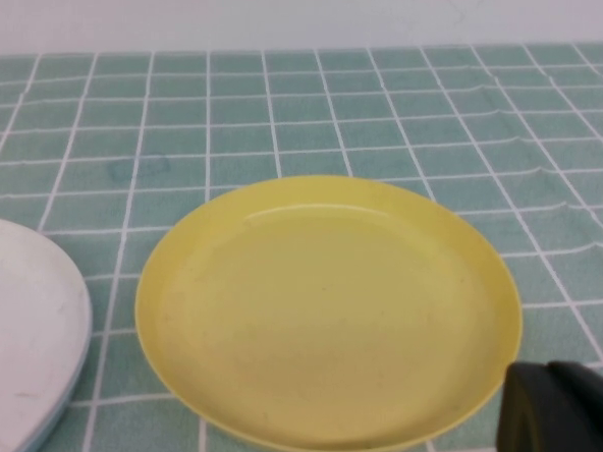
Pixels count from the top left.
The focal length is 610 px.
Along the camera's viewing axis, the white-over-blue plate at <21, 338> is 0.30 meters out.
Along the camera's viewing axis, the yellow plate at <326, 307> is 0.32 meters out.
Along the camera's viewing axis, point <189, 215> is 0.35 meters out.
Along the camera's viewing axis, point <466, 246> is 0.35 meters out.
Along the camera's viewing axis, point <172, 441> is 0.26 meters out.
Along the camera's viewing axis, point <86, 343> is 0.29 meters out.
